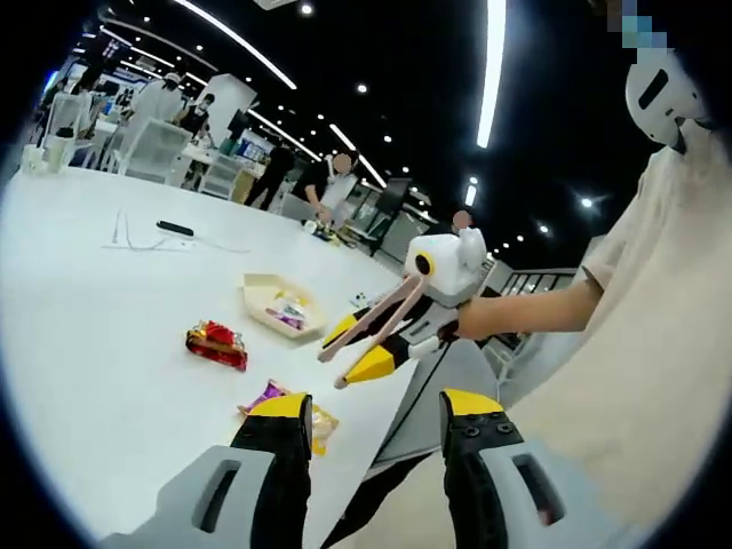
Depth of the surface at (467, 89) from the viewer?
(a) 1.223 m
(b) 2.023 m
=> b
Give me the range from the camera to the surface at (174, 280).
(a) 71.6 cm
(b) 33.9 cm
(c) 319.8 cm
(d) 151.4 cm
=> b
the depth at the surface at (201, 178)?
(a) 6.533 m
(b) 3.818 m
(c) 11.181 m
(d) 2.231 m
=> d
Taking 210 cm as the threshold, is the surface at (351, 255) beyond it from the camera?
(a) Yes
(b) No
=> b
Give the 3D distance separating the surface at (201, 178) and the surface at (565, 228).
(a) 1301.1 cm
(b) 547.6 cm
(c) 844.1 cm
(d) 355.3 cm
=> b
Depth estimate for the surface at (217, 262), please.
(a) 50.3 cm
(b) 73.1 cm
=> a
